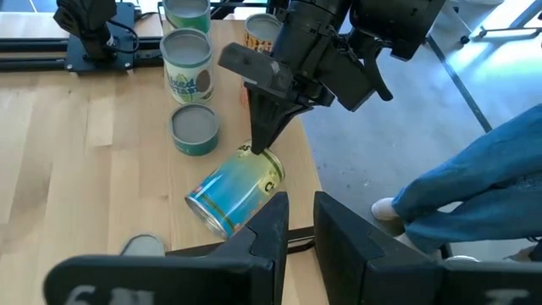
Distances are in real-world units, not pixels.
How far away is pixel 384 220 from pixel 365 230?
1.367 meters

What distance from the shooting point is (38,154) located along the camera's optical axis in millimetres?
481

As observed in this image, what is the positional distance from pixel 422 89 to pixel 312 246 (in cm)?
171.9

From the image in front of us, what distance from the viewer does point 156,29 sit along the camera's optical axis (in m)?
0.664

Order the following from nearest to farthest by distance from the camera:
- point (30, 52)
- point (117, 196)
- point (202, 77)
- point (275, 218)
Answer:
1. point (275, 218)
2. point (202, 77)
3. point (117, 196)
4. point (30, 52)

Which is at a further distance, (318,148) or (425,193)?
(318,148)

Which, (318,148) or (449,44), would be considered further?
(449,44)

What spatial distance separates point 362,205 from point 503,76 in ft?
5.401

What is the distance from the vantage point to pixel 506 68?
2.053 meters

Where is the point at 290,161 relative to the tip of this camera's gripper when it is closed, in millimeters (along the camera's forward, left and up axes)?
(280, -14, 10)

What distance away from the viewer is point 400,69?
6.155 feet

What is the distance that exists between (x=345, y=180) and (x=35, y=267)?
1.213 m

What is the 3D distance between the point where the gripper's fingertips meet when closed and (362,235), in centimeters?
4.2

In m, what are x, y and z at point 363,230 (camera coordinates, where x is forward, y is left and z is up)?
(0.071, -0.024, -0.020)

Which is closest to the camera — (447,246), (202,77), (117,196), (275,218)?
(275,218)

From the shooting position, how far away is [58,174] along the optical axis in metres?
0.470

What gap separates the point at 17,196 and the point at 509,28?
9.952 feet

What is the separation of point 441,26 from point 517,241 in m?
1.693

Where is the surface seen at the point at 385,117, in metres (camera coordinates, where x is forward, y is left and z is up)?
(1.628, -0.670, 0.225)

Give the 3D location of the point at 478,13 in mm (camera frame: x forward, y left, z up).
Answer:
(2305, -1740, 1207)

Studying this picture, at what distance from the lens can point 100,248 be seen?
0.427 metres

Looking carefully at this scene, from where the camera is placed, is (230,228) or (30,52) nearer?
(230,228)

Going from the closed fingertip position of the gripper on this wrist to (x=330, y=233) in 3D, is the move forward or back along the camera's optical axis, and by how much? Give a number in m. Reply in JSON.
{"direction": "back", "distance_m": 0.029}

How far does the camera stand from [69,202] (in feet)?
1.483

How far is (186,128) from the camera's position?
356mm

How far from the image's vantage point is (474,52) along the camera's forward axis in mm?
2081

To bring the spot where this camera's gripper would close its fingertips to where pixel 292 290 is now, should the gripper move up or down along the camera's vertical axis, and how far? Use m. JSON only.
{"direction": "down", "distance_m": 0.201}
